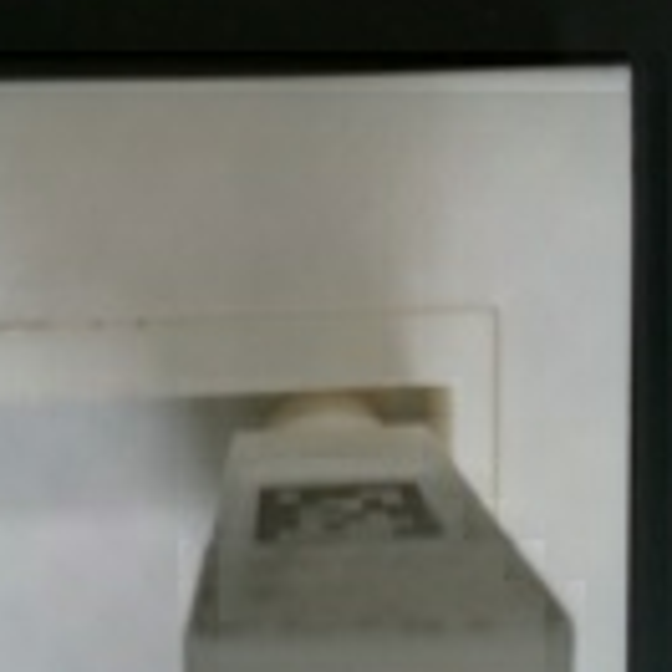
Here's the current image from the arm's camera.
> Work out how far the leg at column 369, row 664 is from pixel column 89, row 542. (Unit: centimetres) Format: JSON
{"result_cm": 9.9}
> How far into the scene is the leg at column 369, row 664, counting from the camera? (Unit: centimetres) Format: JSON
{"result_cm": 6.2}
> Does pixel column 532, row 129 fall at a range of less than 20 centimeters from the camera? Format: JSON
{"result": true}
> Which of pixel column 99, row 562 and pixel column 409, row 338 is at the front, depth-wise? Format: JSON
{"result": "pixel column 409, row 338"}
